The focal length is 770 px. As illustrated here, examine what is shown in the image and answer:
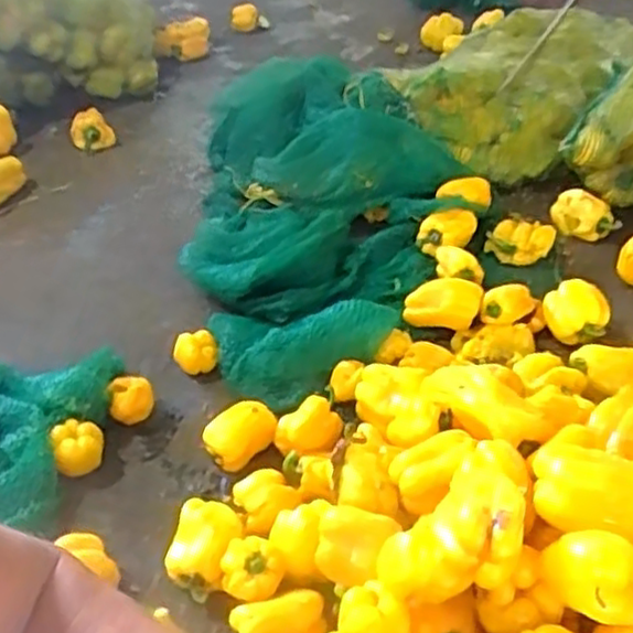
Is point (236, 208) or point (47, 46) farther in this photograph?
point (47, 46)

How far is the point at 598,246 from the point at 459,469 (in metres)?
0.73

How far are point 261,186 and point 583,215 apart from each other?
0.58 metres

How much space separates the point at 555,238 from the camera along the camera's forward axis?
4.598 ft

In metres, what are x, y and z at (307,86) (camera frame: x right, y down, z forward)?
(-0.020, -0.494, 1.635)

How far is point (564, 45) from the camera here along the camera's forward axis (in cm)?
181.0

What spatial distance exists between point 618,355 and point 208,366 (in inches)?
23.01

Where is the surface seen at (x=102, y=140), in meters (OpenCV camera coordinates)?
(-0.483, -0.396, 1.709)

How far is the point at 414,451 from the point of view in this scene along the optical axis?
0.84 meters

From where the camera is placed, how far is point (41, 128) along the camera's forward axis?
5.765ft

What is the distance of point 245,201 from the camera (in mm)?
1449

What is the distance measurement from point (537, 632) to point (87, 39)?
1.63 m

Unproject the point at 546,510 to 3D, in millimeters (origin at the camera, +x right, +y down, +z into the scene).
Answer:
(213, 179, 716)

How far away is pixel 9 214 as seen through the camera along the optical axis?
1572mm

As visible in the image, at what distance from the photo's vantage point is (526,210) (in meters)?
1.45

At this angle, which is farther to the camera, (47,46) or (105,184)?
(47,46)

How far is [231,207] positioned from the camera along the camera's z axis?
1448 millimetres

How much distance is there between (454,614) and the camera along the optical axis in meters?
0.71

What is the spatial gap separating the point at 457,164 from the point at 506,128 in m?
0.17

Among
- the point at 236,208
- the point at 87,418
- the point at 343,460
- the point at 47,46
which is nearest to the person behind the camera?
the point at 343,460

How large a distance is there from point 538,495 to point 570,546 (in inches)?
2.99

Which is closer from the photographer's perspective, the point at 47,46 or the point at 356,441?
the point at 356,441

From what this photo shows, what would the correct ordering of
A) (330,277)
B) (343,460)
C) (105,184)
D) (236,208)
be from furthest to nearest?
(105,184) > (236,208) > (330,277) > (343,460)
